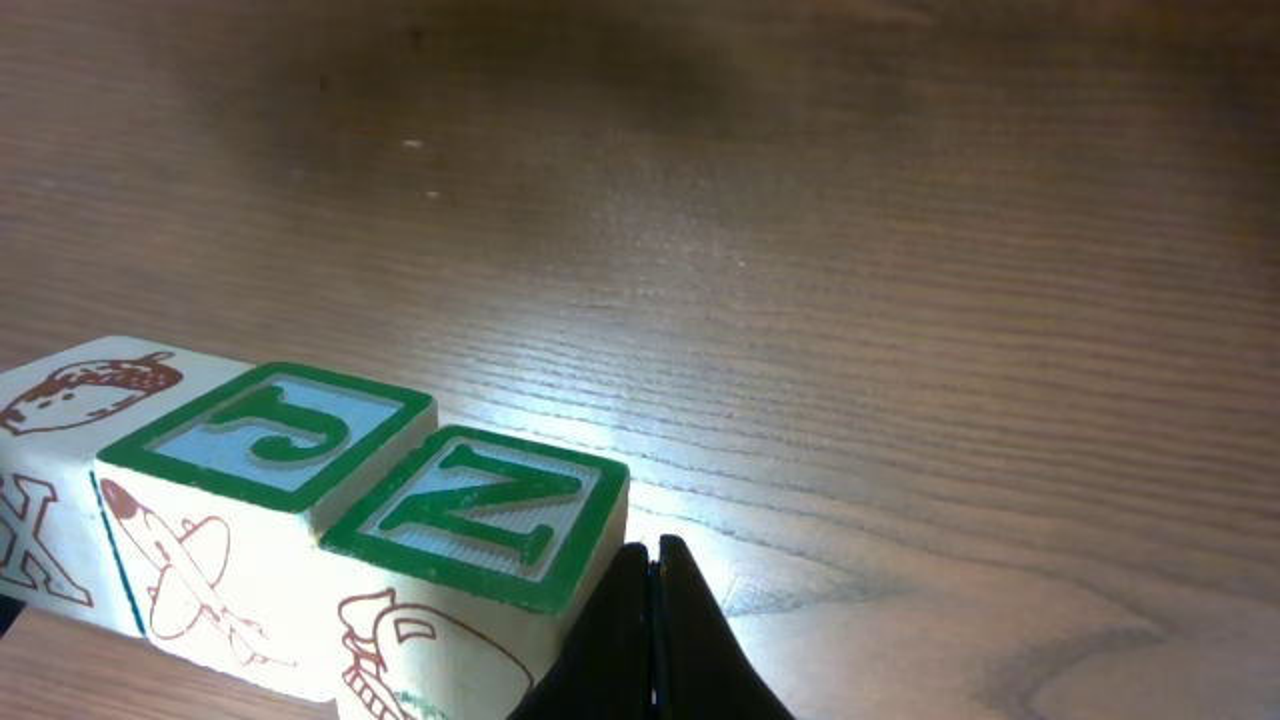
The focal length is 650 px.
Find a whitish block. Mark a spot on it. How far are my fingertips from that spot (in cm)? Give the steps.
Where the fingertips would meet: at (632, 595), depth: about 9.5 cm
Whitish block: at (229, 481), depth: about 8.6 cm
Forward = object depth - fingertip depth = 8.6 - 9.5 = -0.9 cm
Right of the fingertips: about -5.4 cm
Down from the fingertips: about -1.8 cm
Distance = sqrt(forward^2 + right^2 + down^2) = sqrt((-0.9)^2 + (-5.4)^2 + (-1.8)^2) = 5.8 cm
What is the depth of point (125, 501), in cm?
8.7
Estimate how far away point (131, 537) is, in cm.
8.9
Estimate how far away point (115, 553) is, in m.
0.09
